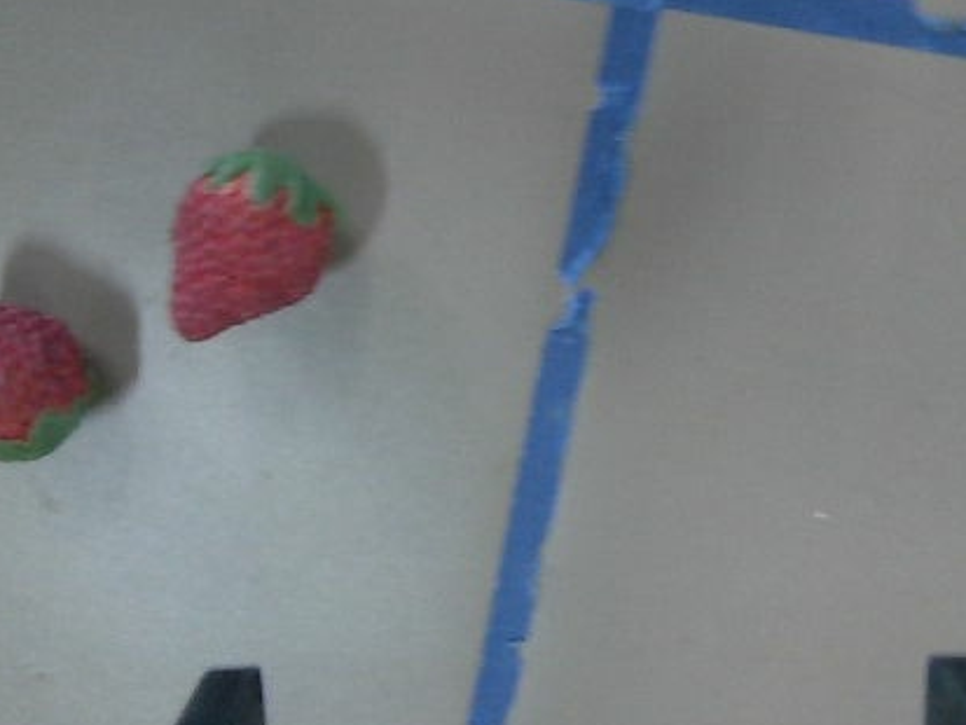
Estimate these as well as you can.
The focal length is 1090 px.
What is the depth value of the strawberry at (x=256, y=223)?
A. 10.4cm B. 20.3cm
B.
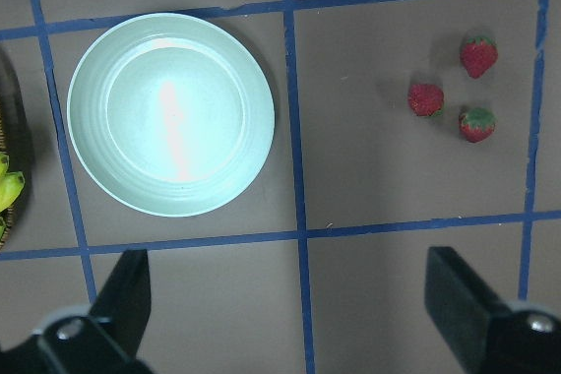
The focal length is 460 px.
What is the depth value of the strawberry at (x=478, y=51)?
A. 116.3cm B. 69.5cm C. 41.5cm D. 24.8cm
C.
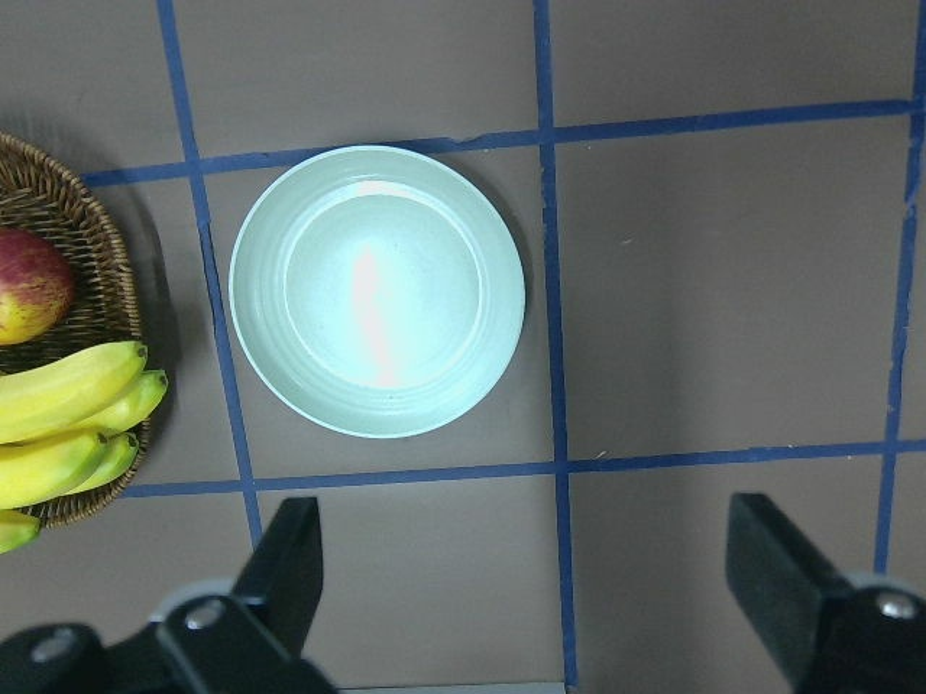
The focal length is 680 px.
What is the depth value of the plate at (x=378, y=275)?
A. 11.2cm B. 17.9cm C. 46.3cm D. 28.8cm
C.
